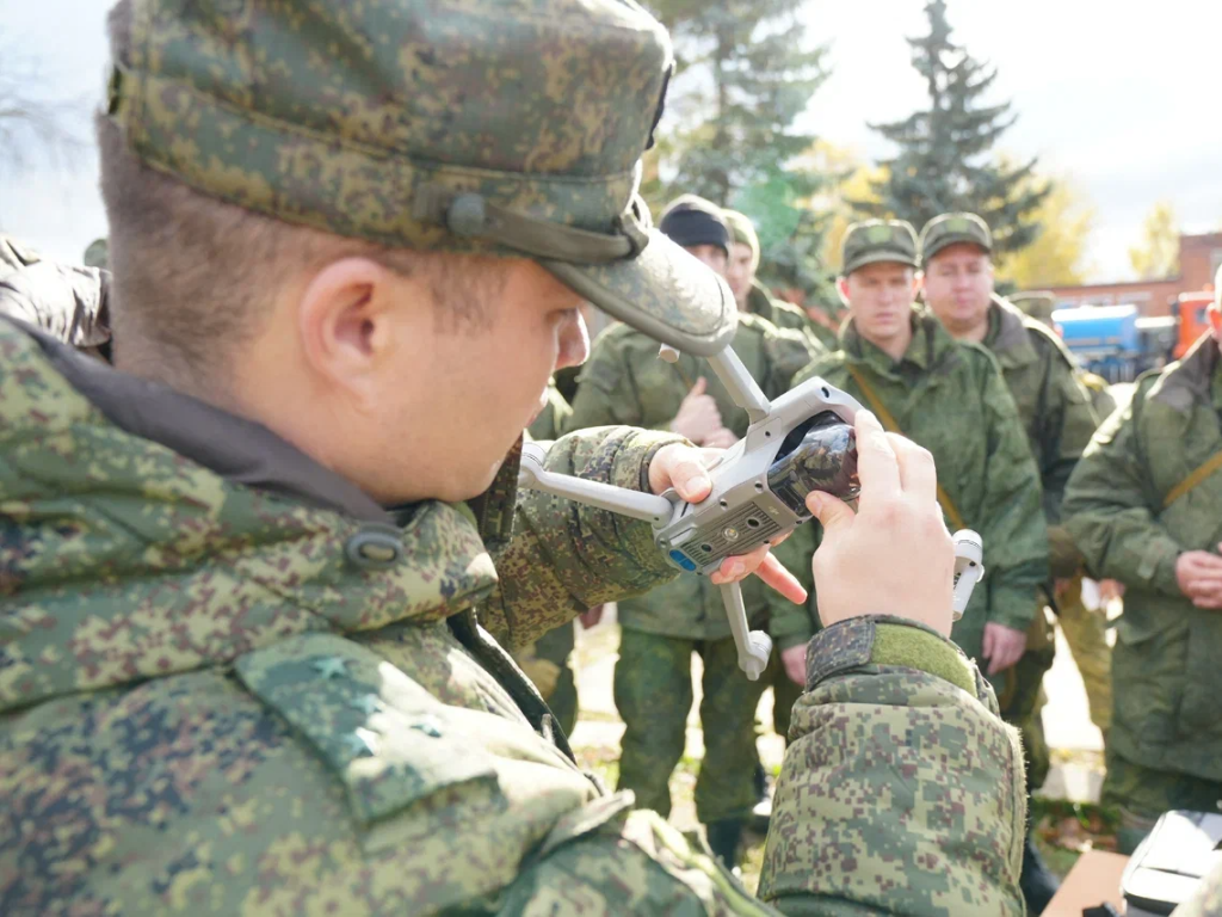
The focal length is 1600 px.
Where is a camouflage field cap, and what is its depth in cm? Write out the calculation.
Location: (877, 245)
Endpoints: (841, 251), (915, 239)
Apparent span = √((915 − 841)² + (251 − 239)²) = 75 px
Actual span ≈ 19.7 cm
Depth = focal length × actual span / apparent span = 1600 × 19.7 / 75 = 420.3 cm
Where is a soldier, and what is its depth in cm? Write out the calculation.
Location: (687, 597)
Endpoints: (682, 201), (726, 861)
Apparent span = √((726 − 682)² + (861 − 201)²) = 661 px
Actual span ≈ 167.7 cm
Depth = focal length × actual span / apparent span = 1600 × 167.7 / 661 = 405.9 cm
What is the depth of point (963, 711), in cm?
215.0
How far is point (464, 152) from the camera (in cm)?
206.1
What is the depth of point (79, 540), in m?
1.992
